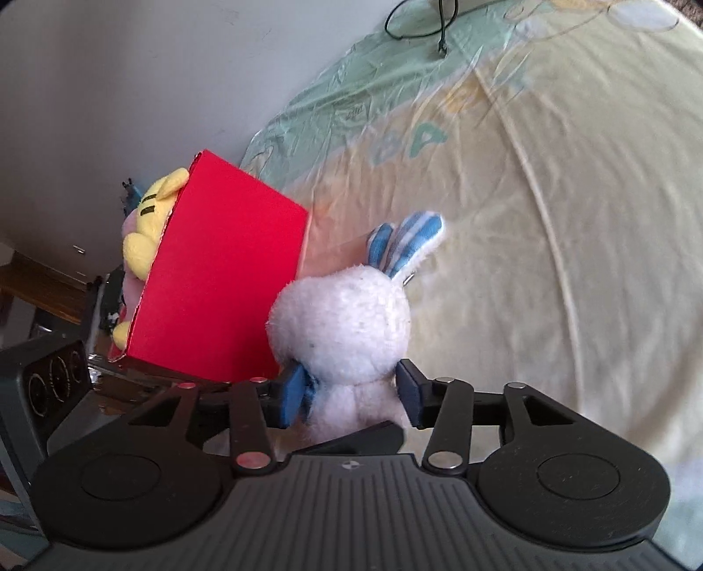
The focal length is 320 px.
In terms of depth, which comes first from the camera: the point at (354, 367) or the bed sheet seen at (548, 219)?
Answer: point at (354, 367)
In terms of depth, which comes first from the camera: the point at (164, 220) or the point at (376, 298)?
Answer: point at (376, 298)
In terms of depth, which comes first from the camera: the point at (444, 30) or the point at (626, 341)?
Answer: point at (626, 341)
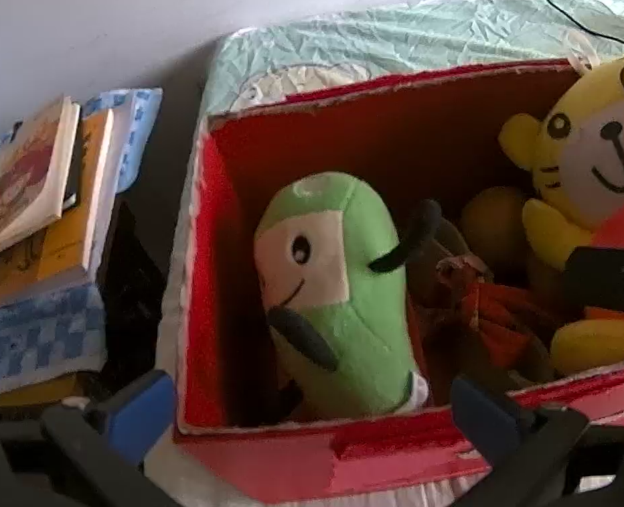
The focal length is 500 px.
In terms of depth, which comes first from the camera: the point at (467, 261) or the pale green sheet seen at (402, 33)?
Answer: point at (467, 261)
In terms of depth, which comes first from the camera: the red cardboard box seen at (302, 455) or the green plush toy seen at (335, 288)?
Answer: red cardboard box
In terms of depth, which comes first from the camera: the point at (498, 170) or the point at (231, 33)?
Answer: point at (498, 170)
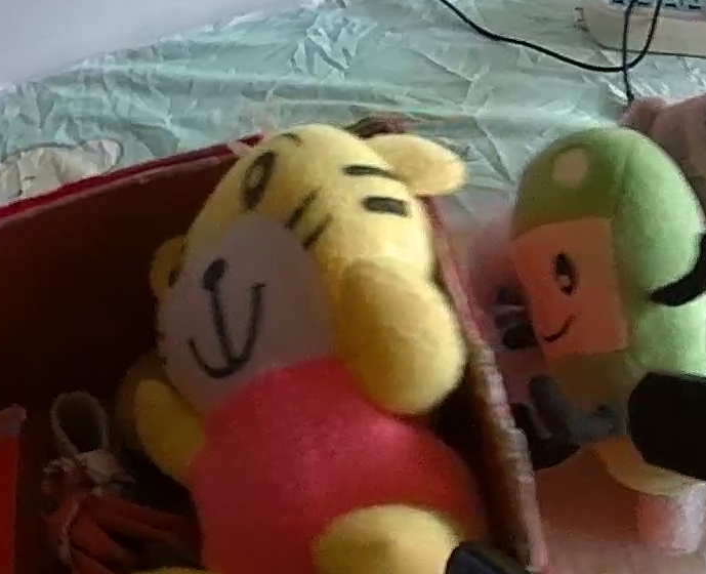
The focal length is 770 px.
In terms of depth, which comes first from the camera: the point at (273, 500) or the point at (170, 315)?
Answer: point at (273, 500)
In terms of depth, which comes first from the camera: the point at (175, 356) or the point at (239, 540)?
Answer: point at (239, 540)
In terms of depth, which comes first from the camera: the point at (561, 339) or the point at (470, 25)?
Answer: point at (561, 339)
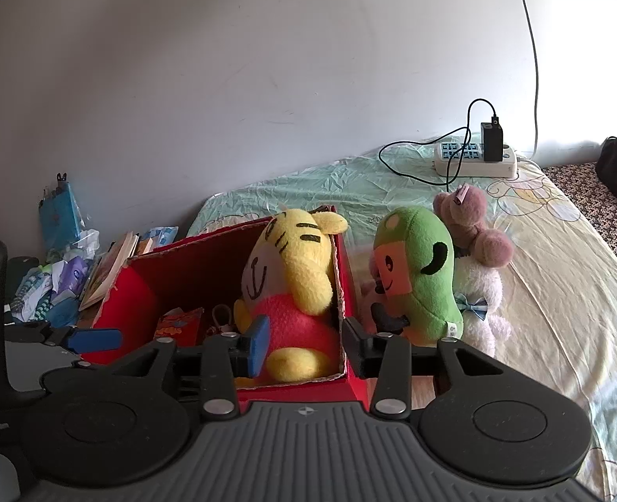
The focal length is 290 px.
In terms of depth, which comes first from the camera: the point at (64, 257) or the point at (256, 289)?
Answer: point at (256, 289)
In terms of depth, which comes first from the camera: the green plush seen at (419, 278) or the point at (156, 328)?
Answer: green plush seen at (419, 278)
